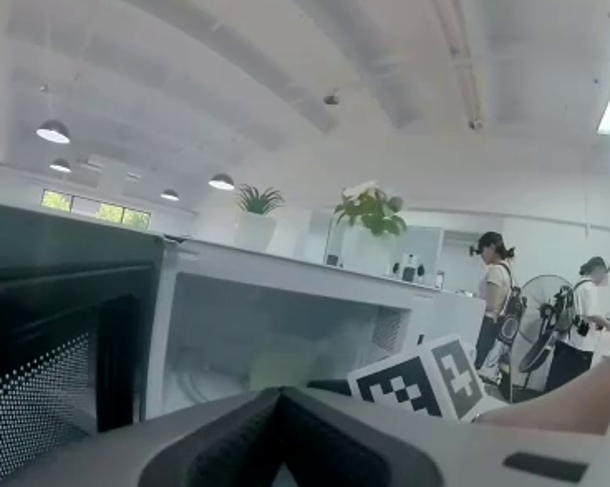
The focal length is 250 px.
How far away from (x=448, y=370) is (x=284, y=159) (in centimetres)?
521.4

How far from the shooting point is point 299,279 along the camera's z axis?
0.806 ft

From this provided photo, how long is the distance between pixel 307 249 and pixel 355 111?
266.0 centimetres

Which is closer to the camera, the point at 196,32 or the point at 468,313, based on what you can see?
the point at 468,313

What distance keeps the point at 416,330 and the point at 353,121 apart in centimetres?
437.8

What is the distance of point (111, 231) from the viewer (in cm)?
10.0

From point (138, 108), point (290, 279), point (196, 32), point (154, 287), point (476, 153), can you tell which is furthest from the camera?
point (138, 108)

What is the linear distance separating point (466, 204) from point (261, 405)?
13.012 ft

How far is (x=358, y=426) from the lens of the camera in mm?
65

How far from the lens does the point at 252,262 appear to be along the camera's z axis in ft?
0.744

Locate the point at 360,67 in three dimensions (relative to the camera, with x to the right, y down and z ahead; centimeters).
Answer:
(71.8, -217.4, 275.7)

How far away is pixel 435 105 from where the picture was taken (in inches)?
122.22

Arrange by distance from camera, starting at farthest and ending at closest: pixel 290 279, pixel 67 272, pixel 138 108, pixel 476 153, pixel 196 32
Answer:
pixel 138 108 > pixel 476 153 > pixel 196 32 > pixel 290 279 > pixel 67 272

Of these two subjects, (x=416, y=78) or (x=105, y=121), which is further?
(x=105, y=121)

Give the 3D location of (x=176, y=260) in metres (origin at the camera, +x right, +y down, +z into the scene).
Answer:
(-0.111, 0.014, 0.200)

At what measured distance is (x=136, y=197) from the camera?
522.0 cm

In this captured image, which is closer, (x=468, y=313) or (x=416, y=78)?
(x=468, y=313)

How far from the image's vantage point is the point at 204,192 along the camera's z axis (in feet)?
19.411

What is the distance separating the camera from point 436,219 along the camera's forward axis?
3.722 metres

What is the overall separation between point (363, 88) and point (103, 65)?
387.7 cm

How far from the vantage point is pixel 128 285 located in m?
0.127

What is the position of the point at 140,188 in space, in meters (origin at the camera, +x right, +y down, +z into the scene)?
(-3.947, -1.407, 5.247)

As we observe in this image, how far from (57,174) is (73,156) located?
63.4 centimetres
